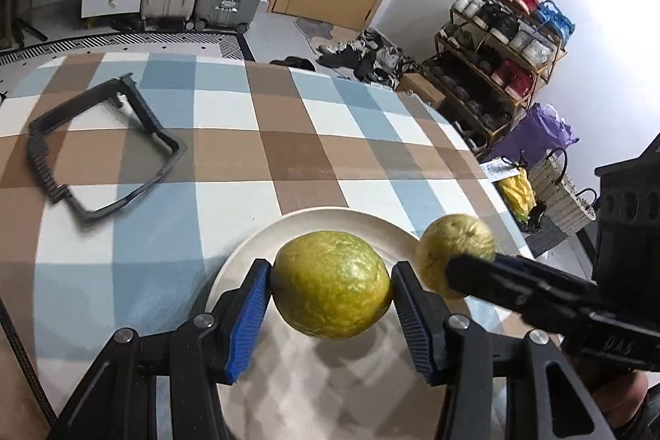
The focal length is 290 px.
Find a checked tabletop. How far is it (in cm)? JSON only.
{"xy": [228, 143], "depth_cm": 24.4}
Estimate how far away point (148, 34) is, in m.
1.043
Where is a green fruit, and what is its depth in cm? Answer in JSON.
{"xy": [332, 284], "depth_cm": 9.5}
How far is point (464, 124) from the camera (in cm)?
148.8
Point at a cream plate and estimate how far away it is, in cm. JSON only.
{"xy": [339, 434], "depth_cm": 12.9}
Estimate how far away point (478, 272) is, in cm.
12.0
